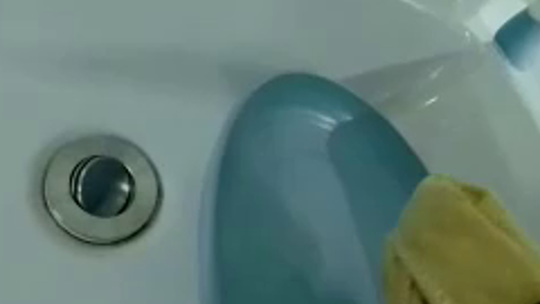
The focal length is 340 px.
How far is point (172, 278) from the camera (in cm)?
17.2
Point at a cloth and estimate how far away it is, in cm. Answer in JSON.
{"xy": [466, 278], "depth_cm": 11.2}
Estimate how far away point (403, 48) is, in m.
0.240
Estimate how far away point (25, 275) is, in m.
0.139
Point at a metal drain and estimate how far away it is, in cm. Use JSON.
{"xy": [100, 185], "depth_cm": 17.3}
